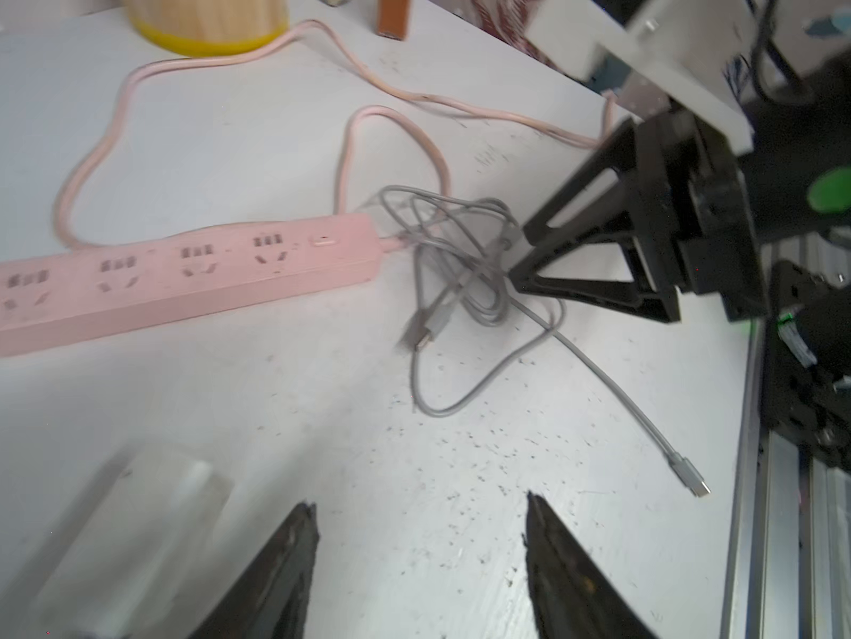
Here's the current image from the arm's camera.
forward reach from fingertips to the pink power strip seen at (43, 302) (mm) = 112
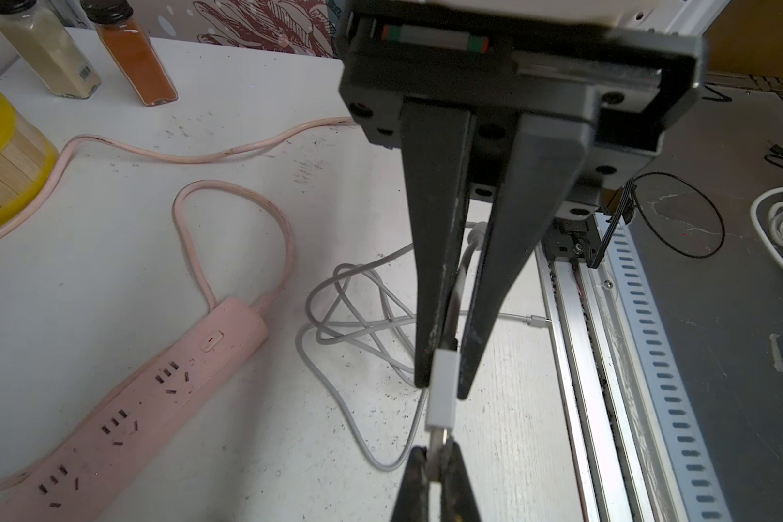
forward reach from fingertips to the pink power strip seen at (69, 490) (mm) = 73
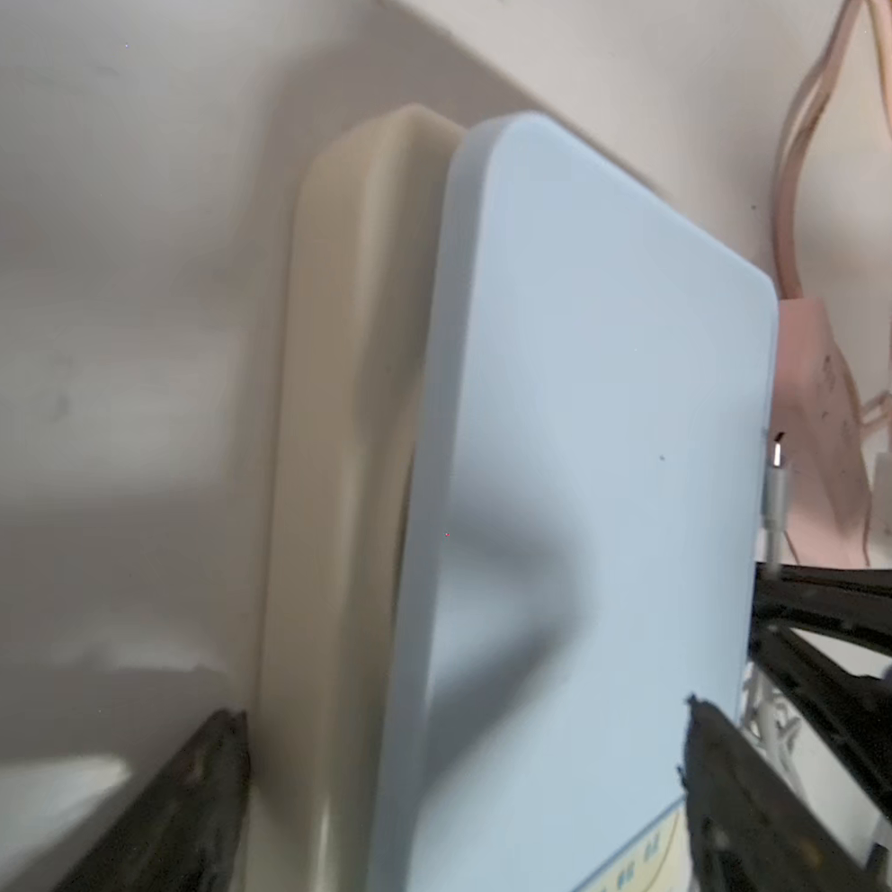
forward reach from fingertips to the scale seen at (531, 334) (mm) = 24
